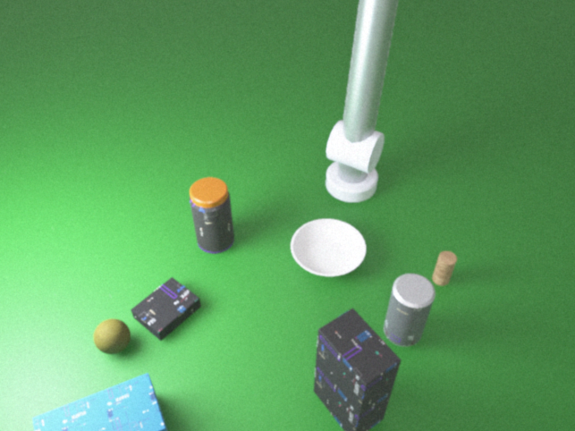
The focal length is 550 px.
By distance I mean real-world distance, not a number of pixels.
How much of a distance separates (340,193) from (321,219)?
96mm

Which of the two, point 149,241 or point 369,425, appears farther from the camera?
point 149,241

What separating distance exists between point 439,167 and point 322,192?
28.2 centimetres

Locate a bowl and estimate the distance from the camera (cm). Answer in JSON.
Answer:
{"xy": [328, 247], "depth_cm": 106.2}

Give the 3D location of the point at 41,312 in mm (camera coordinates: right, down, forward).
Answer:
(-424, 168, 966)

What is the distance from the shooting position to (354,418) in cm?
75.8

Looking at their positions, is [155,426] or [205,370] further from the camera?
[205,370]

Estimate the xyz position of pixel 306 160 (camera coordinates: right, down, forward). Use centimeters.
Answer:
(4.3, -12.4, 124.7)

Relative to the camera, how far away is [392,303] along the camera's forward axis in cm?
86.4

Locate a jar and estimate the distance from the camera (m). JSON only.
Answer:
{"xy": [212, 215], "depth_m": 0.973}

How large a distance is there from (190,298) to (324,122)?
1.957ft

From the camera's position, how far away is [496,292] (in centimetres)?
99.1

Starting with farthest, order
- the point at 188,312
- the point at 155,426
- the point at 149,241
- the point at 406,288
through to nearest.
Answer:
the point at 149,241 → the point at 188,312 → the point at 406,288 → the point at 155,426

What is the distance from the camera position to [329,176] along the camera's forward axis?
3.798ft

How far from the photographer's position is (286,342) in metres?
0.922

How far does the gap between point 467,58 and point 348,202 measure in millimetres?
702

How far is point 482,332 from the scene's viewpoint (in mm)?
934

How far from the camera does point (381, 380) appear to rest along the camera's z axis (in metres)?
0.700

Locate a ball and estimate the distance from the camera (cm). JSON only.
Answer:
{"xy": [112, 336], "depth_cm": 87.3}

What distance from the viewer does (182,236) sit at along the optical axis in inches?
42.81

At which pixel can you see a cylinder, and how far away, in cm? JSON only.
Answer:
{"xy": [444, 267], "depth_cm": 96.6}
